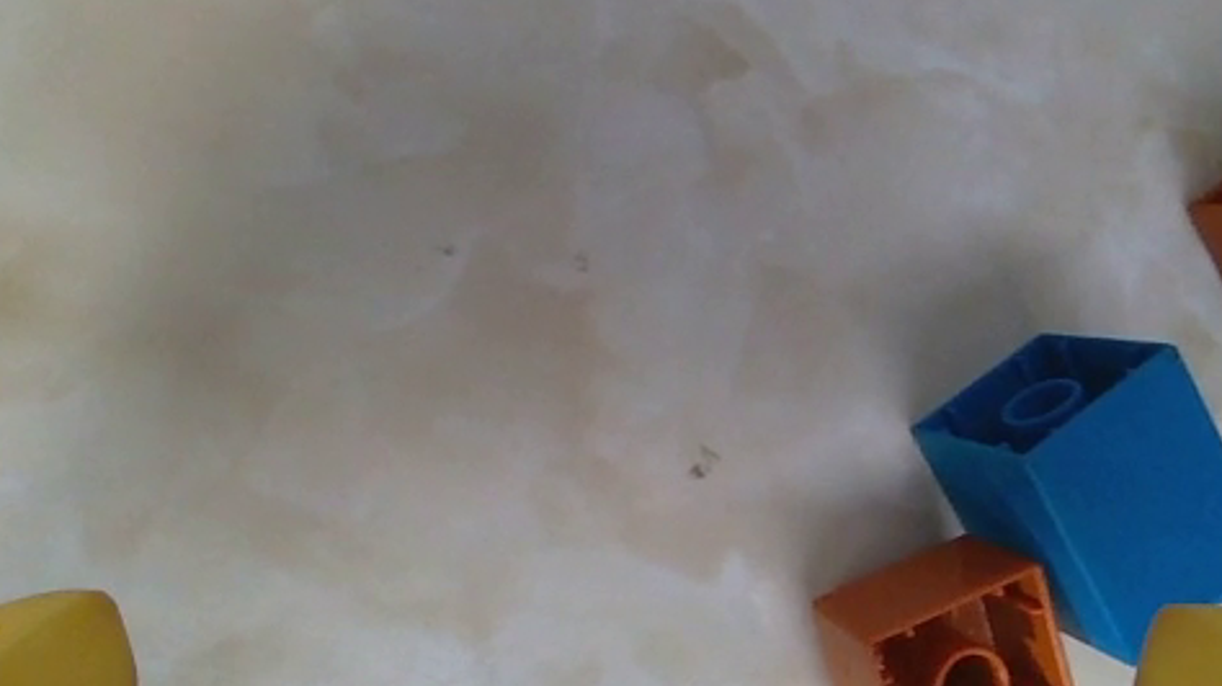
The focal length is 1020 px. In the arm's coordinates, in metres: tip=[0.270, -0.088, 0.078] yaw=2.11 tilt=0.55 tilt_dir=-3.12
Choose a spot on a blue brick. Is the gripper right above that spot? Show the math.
Blue brick: pixel (1086, 460)
Spot straight below the gripper: (507, 509)
Error right in the picture ≈ 0.080 m
Error up in the picture ≈ 0.009 m
Picture right, in the arm's axes = (cos(yaw), sin(yaw)) = (cos(2.11), sin(2.11)) = (-0.513, 0.858)
Picture up, in the arm's axes = (-sin(yaw), cos(yaw)) = (-0.858, -0.513)
Move = error right × picture right + error up × picture up = 0.080 × (-0.513, 0.858) + 0.009 × (-0.858, -0.513) = (-0.049, 0.064) m
New position = tip + move = (0.270, -0.088) + (-0.049, 0.064) = (0.221, -0.024) m
Distance to move = √((-0.049)² + 0.064²) = 0.081 m
Lined up (within 0.02 m)? 0.081 ≥ 0.02, so no
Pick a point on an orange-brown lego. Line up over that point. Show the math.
Orange-brown lego: pixel (942, 640)
Spot straight below the gripper: (507, 509)
Error right in the picture ≈ 0.065 m
Error up in the picture ≈ -0.020 m
Picture right, in the arm's axes = (cos(yaw), sin(yaw)) = (cos(2.11), sin(2.11)) = (-0.513, 0.858)
Picture up, in the arm's axes = (-sin(yaw), cos(yaw)) = (-0.858, -0.513)
Move = error right × picture right + error up × picture up = 0.065 × (-0.513, 0.858) + (-0.020) × (-0.858, -0.513) = (-0.016, 0.066) m
New position = tip + move = (0.270, -0.088) + (-0.016, 0.066) = (0.254, -0.022) m
Distance to move = √((-0.016)² + 0.066²) = 0.068 m
Lined up already (within 0.02 m)? 0.068 ≥ 0.02, so no
